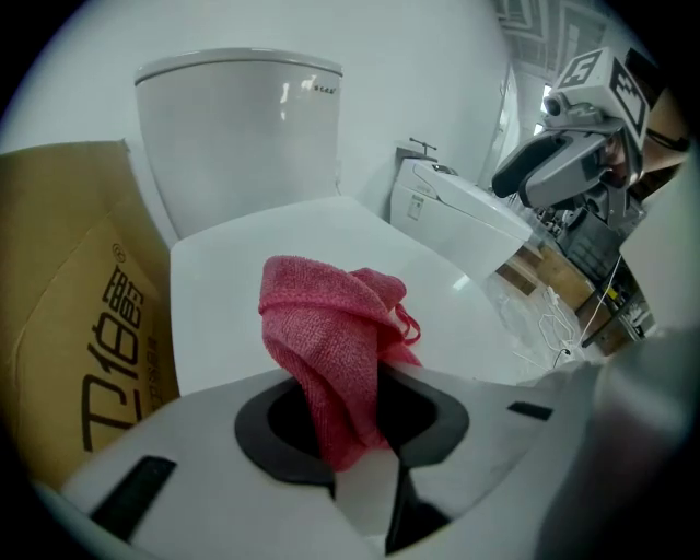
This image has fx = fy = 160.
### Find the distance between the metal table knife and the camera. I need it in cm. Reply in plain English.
I don't see a metal table knife.

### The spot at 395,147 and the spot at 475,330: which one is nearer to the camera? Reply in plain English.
Comparing the spot at 395,147 with the spot at 475,330, the nearer to the camera is the spot at 475,330.

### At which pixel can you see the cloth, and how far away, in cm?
328,339, 7.2cm

